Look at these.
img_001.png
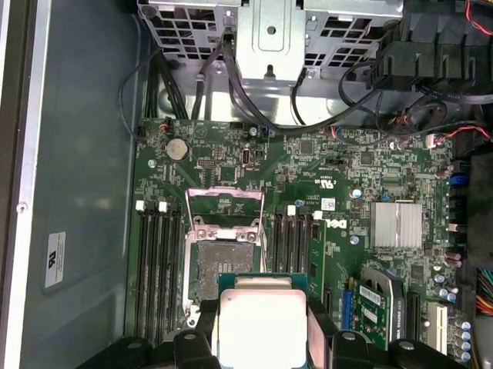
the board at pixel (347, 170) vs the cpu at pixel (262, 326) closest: the cpu
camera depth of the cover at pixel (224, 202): 0.288 meters
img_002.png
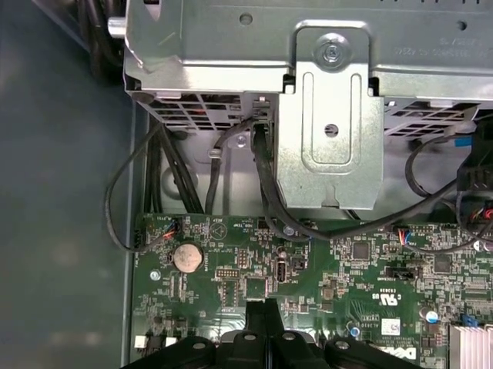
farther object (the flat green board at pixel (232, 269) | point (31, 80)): the flat green board at pixel (232, 269)
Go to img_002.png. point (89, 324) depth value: 0.166 meters
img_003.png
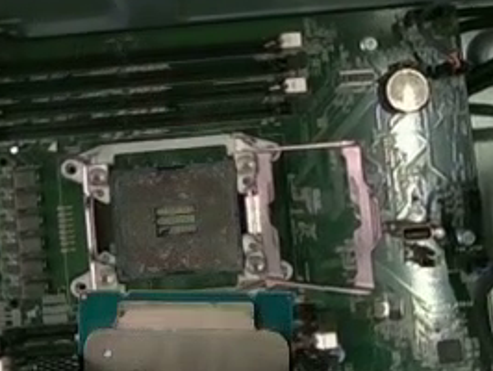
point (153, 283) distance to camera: 0.347 meters
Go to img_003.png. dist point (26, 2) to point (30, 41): 0.060 meters
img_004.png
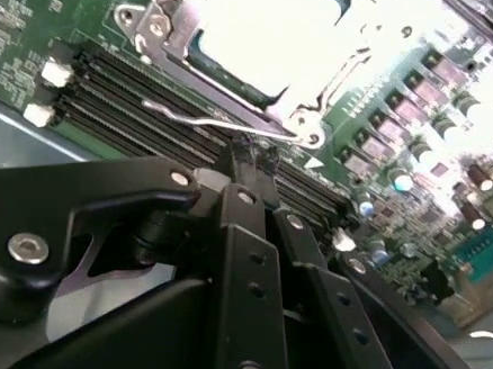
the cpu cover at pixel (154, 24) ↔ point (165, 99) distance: 0.032 meters
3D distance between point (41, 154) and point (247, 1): 0.107 meters
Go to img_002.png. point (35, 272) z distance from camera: 0.122 meters
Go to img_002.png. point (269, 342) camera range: 0.106 meters
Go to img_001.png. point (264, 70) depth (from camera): 0.213 meters
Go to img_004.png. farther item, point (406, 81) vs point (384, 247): point (384, 247)
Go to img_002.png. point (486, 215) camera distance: 0.210 meters
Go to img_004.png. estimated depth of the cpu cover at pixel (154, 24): 0.170 meters
